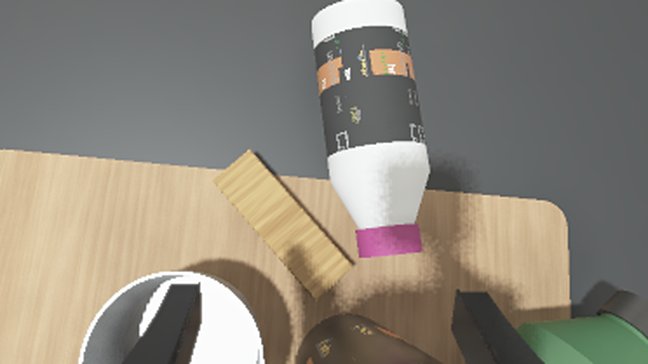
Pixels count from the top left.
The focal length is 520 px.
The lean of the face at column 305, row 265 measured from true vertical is 90 degrees.
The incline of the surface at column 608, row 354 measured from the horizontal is 45 degrees.
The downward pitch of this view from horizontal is 80 degrees.
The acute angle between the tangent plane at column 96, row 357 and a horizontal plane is 89 degrees.
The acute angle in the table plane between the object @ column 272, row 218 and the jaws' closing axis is 47 degrees.
